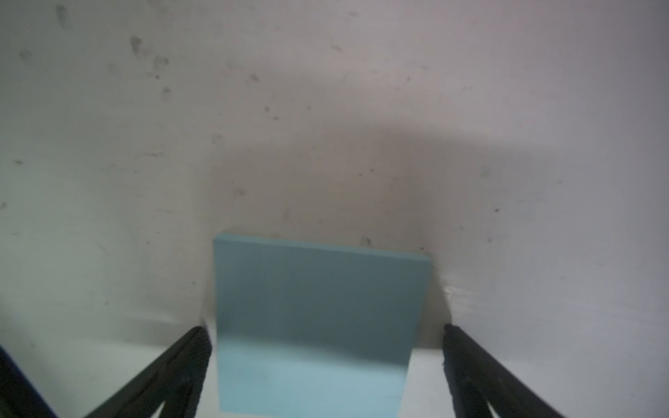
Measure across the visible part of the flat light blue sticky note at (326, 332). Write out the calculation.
Physical size ≈ 7.6 cm
Endpoints: (215, 321), (415, 342)
Size in pixels = √((415 - 215)² + (342 - 321)²) = 201 px
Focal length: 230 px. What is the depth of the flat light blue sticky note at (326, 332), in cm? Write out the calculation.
Distance from the camera = focal length · physical size / size in pixels = 230 · 7.6 / 201 = 8.7 cm
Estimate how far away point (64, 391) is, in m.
0.104
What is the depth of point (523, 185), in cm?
7.5
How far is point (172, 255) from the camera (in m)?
0.084
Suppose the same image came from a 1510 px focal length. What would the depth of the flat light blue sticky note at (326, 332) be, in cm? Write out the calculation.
Distance from the camera = focal length · physical size / size in pixels = 1510 · 7.6 / 201 = 57.1 cm
